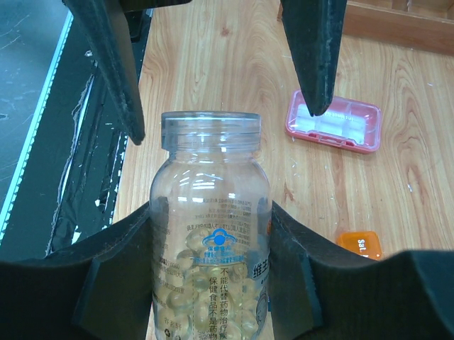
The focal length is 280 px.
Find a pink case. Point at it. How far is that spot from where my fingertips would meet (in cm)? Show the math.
Where the fingertips would meet: at (213, 204), depth ≈ 14.9 cm
Pink case: at (349, 125), depth ≈ 35.0 cm
Ahead = object depth - fingertip depth = 35.0 - 14.9 = 20.1 cm
Right of the fingertips ≈ 16.5 cm
Down from the fingertips ≈ -7.4 cm
Straight-line distance = sqrt(ahead^2 + right^2 + down^2) = sqrt(20.1^2 + 16.5^2 + (-7.4)^2) = 27.0 cm
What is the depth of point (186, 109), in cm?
36.7
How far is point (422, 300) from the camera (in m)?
0.034
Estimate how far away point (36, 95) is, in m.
0.369
